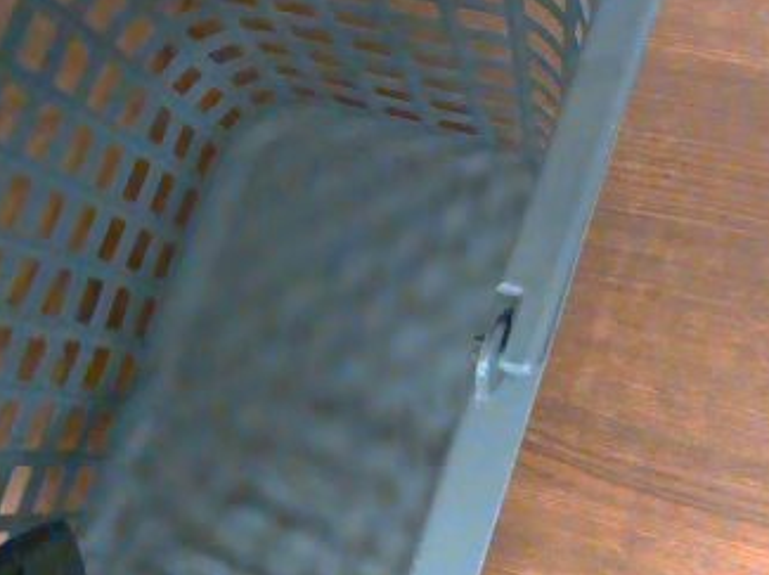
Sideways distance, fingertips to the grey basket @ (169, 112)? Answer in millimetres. From here, 176 mm left.
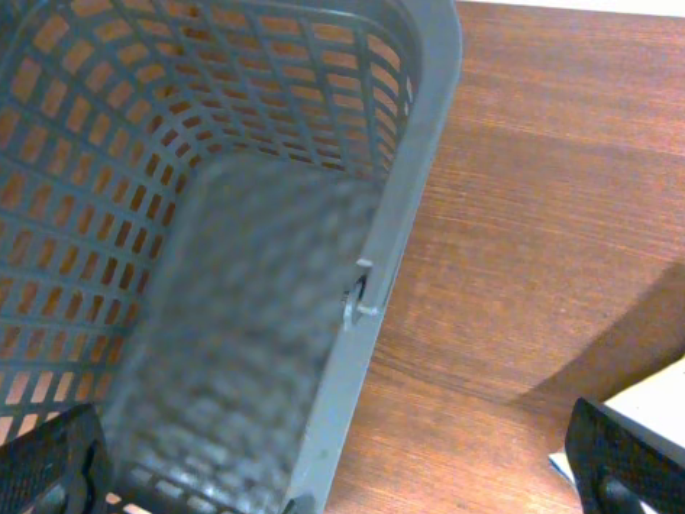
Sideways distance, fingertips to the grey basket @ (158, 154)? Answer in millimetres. From here, 174 mm left.
